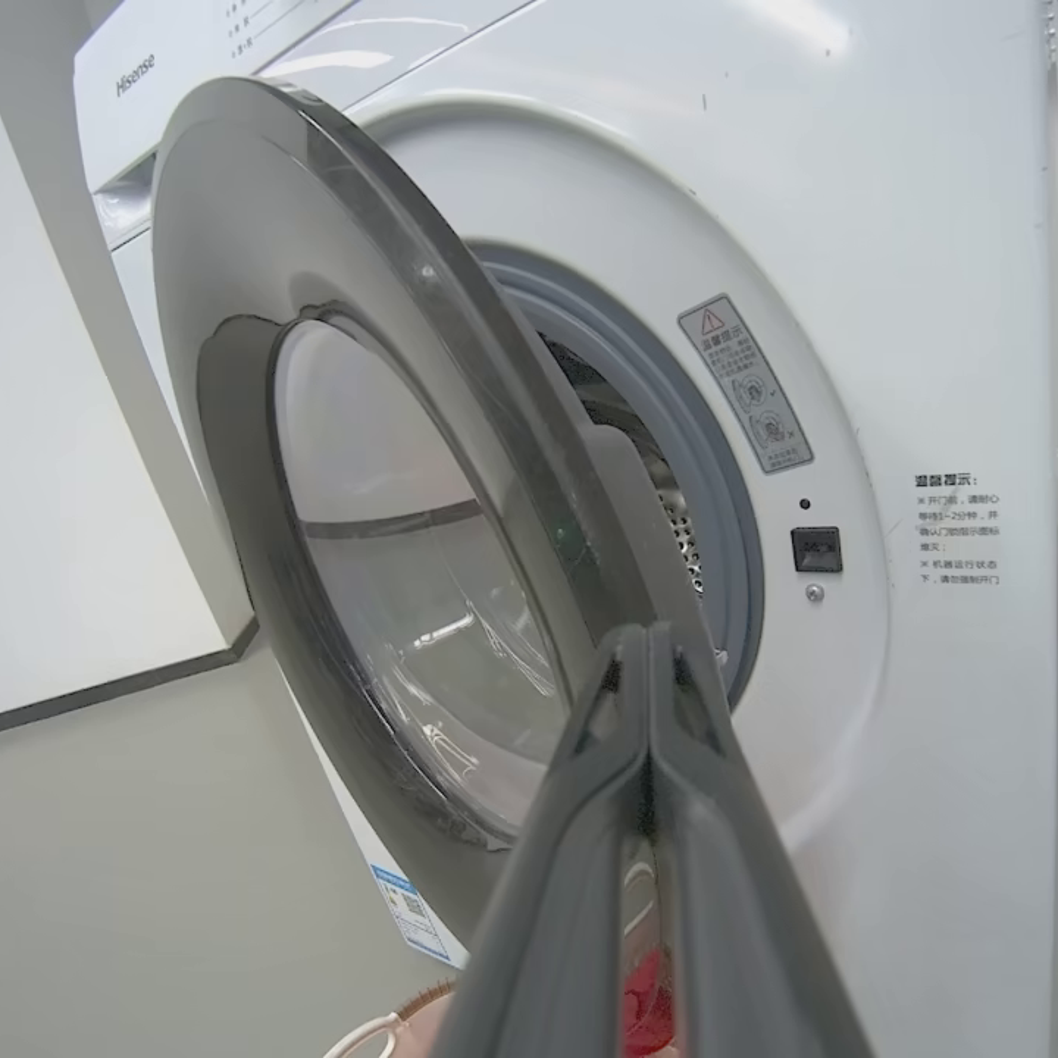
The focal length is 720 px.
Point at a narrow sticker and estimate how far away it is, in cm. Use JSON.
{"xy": [713, 325], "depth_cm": 31.4}
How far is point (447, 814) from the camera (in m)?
0.49
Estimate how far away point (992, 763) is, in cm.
30.6
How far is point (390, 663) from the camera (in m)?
0.51
